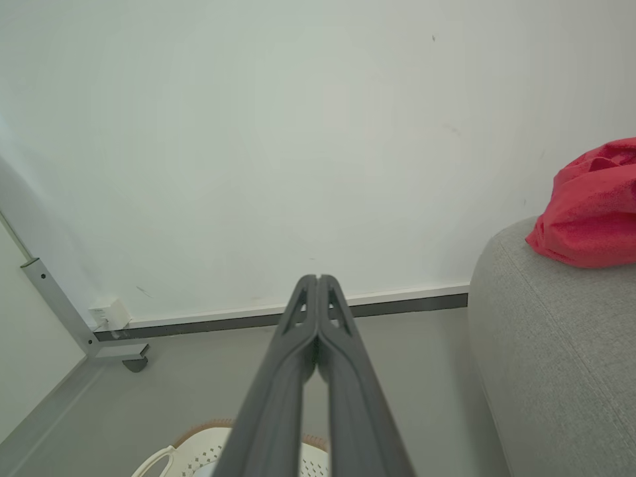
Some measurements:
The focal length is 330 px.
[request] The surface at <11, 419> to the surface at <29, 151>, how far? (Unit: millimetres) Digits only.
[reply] 652
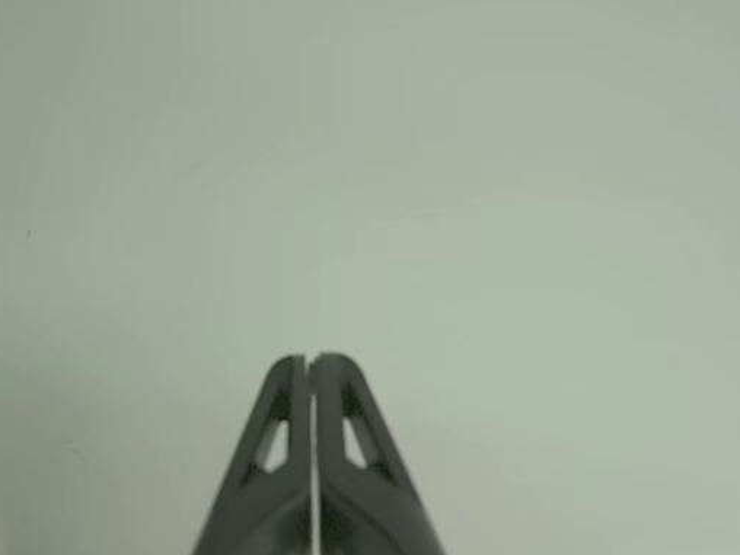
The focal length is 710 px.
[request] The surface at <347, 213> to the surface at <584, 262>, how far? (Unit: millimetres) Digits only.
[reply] 254
